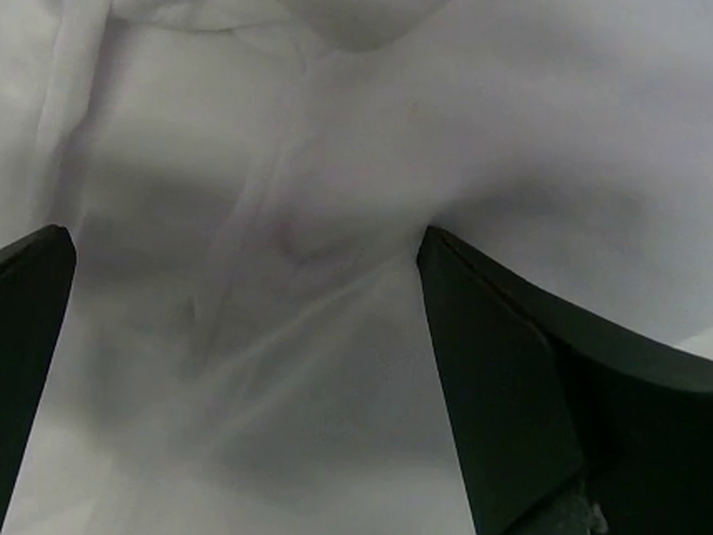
1. How far apart are the fingertips and the cloth at x=248, y=22 in centimeters? Round it. Leave out the unit.
5
